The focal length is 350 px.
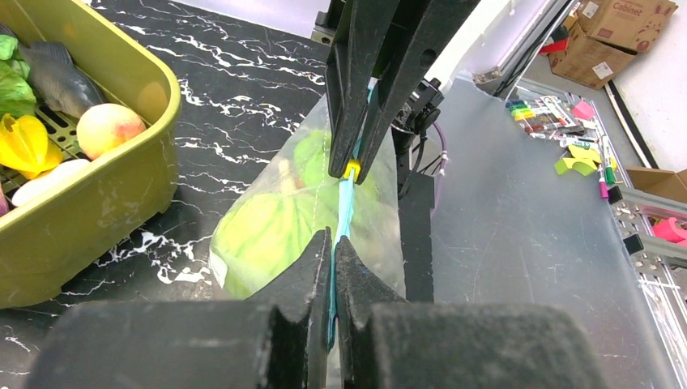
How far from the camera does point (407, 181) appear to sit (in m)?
0.56

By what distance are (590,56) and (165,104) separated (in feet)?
9.58

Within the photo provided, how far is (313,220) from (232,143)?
0.35 m

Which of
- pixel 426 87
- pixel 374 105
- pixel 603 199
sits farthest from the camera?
pixel 603 199

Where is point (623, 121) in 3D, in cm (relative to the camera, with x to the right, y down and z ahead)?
(195.2, -51.8, 235.8)

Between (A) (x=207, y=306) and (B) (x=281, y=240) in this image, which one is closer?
(A) (x=207, y=306)

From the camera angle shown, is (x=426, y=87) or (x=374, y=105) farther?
(x=426, y=87)

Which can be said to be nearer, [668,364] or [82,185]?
[82,185]

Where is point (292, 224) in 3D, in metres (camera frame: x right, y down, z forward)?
(-0.028, 0.017, 0.223)

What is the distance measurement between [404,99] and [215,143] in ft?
1.31

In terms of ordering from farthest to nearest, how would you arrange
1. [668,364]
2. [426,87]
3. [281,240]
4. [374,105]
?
[668,364] > [426,87] > [281,240] > [374,105]

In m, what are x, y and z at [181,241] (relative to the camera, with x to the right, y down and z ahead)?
(-0.193, 0.054, 0.430)

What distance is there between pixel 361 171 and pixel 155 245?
0.33 meters

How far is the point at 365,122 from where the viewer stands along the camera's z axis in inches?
8.10

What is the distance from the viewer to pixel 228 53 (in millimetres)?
633

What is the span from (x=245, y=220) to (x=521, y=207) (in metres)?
0.54

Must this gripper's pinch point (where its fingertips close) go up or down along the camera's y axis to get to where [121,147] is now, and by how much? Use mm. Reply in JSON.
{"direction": "up", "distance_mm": 60}

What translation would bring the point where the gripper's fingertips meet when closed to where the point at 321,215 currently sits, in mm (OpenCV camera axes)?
(-8, -8, 69)

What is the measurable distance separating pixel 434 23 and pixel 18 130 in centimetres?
44.5

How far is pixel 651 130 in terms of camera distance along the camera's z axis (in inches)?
87.55

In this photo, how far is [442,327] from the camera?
33 mm

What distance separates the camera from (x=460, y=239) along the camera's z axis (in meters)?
0.54

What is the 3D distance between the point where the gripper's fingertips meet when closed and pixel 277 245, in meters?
0.08

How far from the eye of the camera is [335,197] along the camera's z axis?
21.6cm

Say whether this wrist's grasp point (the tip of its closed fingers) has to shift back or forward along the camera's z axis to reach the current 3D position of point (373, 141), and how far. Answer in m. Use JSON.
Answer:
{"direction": "forward", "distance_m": 0.048}

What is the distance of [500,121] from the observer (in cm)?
72.9

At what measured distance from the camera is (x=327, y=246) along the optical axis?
0.442 feet
